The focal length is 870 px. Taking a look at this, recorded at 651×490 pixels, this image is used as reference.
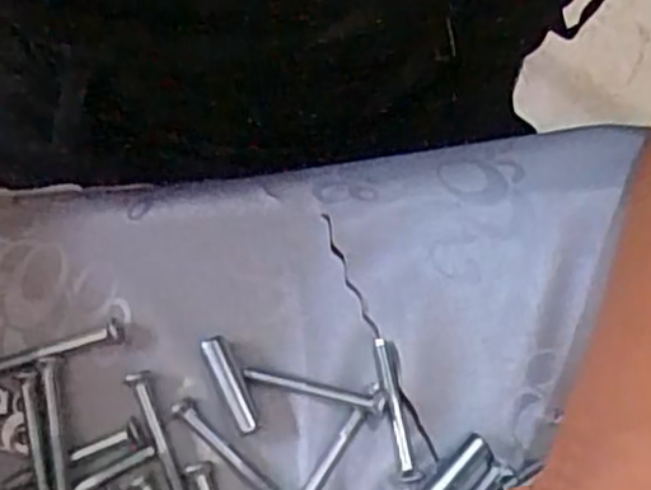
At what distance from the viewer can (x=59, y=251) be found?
35.7cm

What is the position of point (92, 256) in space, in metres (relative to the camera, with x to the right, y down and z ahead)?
(-0.096, 0.005, 0.356)

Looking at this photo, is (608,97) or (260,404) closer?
(260,404)

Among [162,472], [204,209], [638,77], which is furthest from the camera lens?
[638,77]

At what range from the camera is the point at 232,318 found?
0.348 m

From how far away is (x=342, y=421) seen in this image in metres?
0.337

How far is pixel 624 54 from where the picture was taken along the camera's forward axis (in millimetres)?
1216

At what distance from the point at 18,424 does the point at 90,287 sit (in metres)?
0.060

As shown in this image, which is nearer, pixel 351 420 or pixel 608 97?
pixel 351 420

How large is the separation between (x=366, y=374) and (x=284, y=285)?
4.9 centimetres

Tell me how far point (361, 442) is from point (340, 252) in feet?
0.249

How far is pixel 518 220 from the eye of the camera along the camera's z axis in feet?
1.187

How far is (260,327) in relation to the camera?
13.65 inches

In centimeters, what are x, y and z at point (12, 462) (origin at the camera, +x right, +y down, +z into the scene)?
(-12.0, 8.3, 33.2)

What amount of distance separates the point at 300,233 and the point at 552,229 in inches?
4.09

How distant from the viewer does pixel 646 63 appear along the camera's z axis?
1211 millimetres

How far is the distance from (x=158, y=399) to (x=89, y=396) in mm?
28

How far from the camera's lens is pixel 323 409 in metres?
0.338

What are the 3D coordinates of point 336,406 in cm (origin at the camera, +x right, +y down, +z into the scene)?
(0.4, 6.3, 33.9)

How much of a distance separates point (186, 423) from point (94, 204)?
101 millimetres

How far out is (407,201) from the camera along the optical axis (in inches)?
14.36

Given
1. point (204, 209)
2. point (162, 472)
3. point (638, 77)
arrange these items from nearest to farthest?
point (162, 472) < point (204, 209) < point (638, 77)
